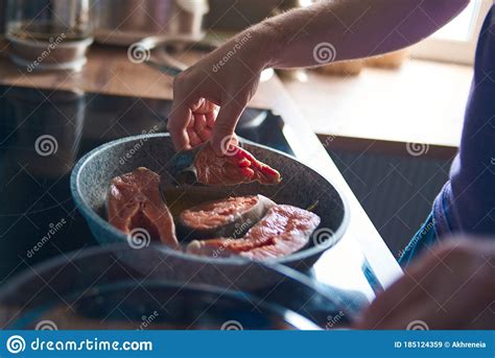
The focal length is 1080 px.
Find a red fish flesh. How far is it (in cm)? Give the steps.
Location: (224, 217)
Endpoints: (178, 228), (275, 205)
Apparent span = √((275 − 178)² + (228 − 205)²) = 100 px
Actual span ≈ 9.6 cm
Depth = focal length × actual span ÷ apparent span = 1080 × 9.6 ÷ 100 = 103.7 cm
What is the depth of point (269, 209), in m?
1.086
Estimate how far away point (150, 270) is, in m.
0.936
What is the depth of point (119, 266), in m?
0.933
